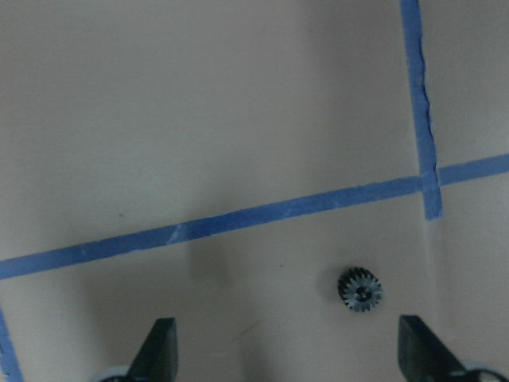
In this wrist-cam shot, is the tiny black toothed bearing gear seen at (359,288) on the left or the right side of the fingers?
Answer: Right
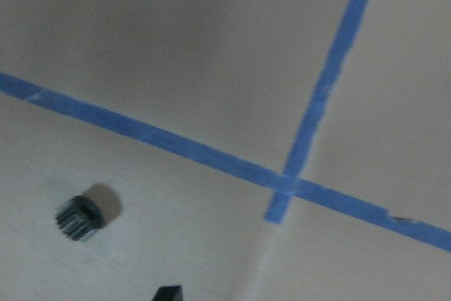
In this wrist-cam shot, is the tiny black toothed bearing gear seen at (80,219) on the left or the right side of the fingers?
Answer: Left
